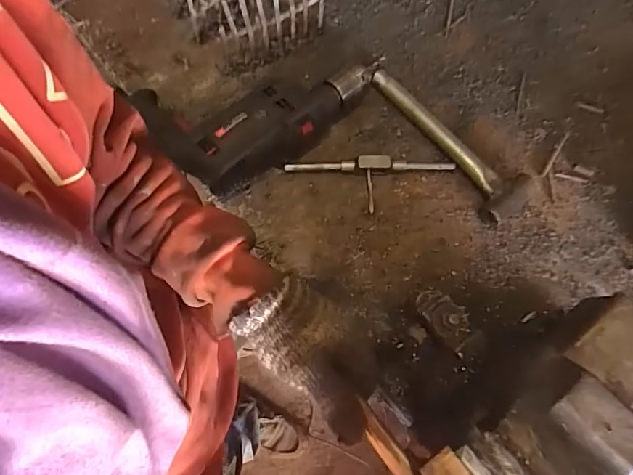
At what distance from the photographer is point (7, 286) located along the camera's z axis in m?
0.154

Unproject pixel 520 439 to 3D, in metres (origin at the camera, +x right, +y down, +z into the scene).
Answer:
(0.132, 0.130, 0.276)

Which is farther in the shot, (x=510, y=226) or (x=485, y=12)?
(x=485, y=12)

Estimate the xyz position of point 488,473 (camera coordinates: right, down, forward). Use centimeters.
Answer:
(10.4, 14.2, 25.8)

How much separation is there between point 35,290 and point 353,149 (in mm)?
438

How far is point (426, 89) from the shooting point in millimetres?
571

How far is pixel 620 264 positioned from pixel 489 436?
349mm

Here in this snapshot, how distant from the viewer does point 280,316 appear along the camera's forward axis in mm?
347

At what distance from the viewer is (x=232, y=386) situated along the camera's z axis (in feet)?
1.539

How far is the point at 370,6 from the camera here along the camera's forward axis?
0.593 metres

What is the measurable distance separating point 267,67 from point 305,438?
0.989m

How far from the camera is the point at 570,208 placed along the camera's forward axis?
0.520 m

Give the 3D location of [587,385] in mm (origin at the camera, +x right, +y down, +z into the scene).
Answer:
(187, 102, 294)

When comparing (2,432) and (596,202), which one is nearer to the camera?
(2,432)

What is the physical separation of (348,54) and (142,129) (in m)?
0.312

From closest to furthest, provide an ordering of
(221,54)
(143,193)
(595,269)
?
(143,193), (595,269), (221,54)

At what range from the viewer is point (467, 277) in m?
0.502

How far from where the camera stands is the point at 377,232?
1.692 ft

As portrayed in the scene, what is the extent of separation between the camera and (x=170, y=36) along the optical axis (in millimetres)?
566

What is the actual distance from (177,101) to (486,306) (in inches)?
17.75

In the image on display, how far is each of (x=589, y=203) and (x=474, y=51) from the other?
9.70 inches

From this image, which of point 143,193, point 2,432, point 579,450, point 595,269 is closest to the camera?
point 2,432

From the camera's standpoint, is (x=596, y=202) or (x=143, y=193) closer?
(x=143, y=193)
